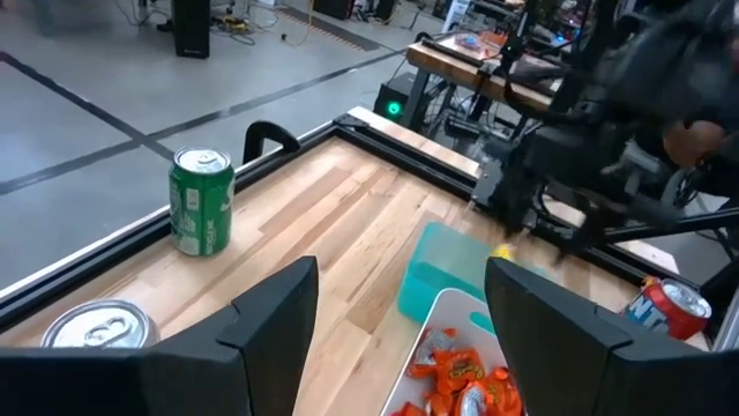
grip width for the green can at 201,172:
62 millimetres
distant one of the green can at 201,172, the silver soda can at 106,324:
the green can
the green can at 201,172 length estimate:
124 millimetres
